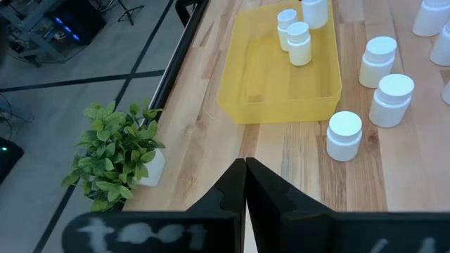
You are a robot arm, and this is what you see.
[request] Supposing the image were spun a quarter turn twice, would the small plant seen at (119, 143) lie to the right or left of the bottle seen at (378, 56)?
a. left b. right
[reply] b
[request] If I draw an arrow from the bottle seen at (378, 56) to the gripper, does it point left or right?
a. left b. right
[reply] a
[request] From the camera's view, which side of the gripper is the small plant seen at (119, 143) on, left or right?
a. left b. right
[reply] a
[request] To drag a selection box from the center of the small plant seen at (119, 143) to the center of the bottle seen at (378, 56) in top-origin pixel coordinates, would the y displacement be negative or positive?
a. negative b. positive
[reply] a
